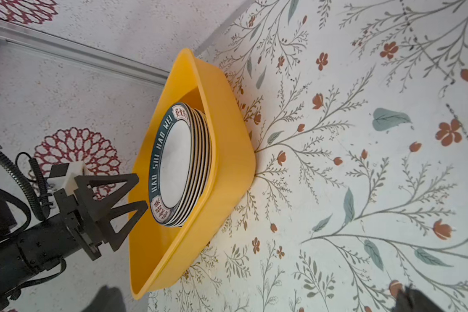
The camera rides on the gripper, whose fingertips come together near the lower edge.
To be in line with the yellow plastic bin near 201,85, the fingertips should slide 8 cm left.
Depth-wise, along the approach, the yellow plastic bin near 201,85 lies in front of the fingers by 29 cm.
